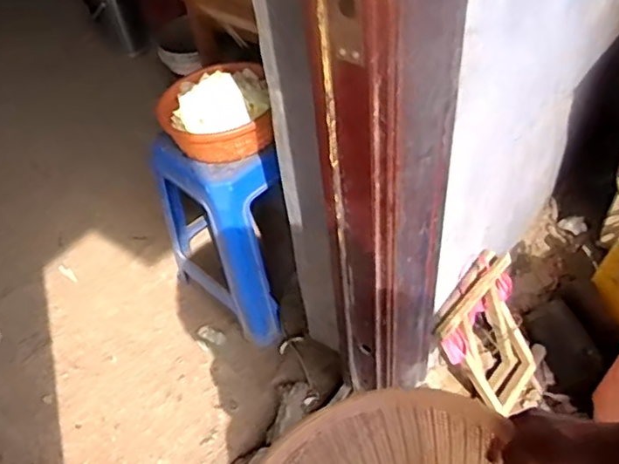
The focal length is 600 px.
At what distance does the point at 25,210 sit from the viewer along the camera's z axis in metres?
1.953

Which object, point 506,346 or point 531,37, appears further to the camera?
point 506,346

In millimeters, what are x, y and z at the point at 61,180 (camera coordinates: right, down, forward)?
(-870, -179, 2111)

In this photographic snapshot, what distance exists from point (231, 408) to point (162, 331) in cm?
30.9

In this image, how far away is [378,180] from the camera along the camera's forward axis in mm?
816

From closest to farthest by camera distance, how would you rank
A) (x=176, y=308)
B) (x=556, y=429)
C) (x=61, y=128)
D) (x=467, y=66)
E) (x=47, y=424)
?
(x=556, y=429), (x=467, y=66), (x=47, y=424), (x=176, y=308), (x=61, y=128)

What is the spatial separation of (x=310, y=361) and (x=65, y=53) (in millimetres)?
1937

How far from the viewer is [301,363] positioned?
1419 millimetres

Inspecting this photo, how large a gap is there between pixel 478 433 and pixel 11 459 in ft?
3.925

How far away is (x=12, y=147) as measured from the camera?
227.6cm

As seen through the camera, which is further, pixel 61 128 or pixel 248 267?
pixel 61 128

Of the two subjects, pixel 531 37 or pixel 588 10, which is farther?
pixel 588 10

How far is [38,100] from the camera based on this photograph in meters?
2.468

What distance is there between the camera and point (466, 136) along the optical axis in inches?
46.30

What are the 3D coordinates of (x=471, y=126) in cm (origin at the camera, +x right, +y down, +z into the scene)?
(31.0, -20.2, 115.5)

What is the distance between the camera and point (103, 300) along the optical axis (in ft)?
5.516

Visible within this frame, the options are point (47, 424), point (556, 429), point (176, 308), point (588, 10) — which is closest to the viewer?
point (556, 429)

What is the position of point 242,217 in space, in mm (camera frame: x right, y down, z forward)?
(-143, -31, 1276)

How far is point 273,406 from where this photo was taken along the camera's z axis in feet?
4.489

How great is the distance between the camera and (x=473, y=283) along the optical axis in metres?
1.304

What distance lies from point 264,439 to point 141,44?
198.7 centimetres

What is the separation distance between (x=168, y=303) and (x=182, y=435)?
0.384 meters

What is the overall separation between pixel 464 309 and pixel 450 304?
3.1 cm
